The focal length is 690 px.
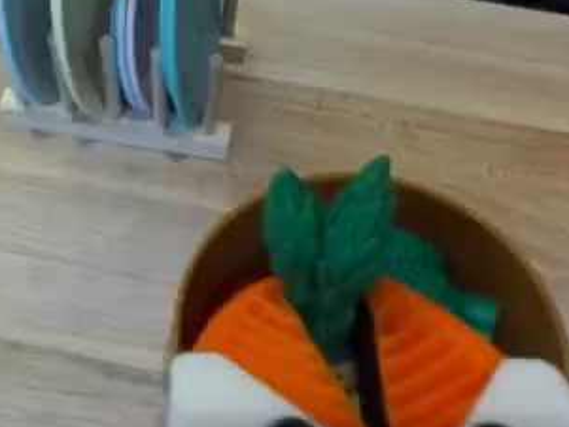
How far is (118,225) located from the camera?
35.6cm

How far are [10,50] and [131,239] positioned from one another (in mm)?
112

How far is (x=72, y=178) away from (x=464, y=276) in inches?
8.01

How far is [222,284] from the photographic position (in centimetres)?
28.6

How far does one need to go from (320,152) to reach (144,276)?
124mm

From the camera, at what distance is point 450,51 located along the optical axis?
0.446 m

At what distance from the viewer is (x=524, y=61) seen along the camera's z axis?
1.480 feet

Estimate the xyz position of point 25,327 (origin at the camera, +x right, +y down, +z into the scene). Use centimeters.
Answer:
(-12.7, 5.6, 32.1)

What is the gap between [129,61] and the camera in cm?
32.6

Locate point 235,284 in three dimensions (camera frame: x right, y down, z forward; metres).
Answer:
(-0.021, 0.030, 0.289)

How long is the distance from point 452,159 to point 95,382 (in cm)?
23.2

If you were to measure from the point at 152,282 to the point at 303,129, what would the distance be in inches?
4.99

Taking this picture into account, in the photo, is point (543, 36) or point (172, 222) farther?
point (543, 36)

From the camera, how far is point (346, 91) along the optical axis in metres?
0.420

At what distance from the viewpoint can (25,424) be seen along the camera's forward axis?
0.301 m

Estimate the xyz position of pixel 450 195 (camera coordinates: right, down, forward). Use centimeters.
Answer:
(8.8, -0.9, 39.9)

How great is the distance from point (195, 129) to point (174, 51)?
7.7cm

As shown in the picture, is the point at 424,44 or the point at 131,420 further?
the point at 424,44

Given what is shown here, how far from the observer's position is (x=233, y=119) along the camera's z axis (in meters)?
0.398

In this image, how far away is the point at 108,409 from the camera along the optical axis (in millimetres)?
311

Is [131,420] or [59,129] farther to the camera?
[59,129]

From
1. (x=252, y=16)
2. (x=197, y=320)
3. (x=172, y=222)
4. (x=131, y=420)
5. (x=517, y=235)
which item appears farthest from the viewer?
(x=252, y=16)

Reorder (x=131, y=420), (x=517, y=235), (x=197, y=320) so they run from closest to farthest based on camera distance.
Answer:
(x=197, y=320), (x=131, y=420), (x=517, y=235)
